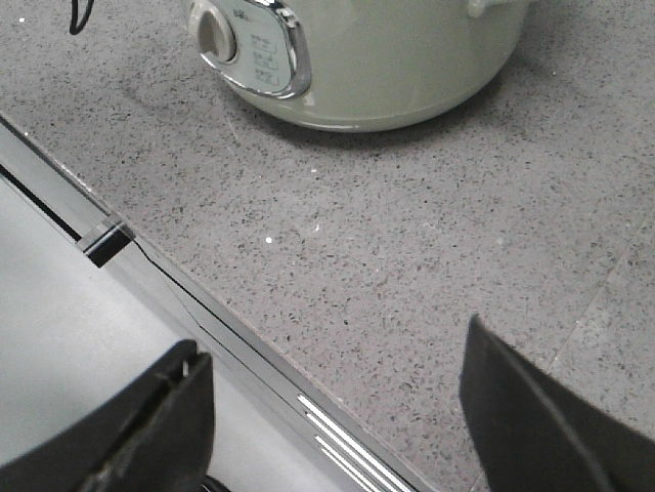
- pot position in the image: column 389, row 62
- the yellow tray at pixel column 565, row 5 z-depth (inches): not found
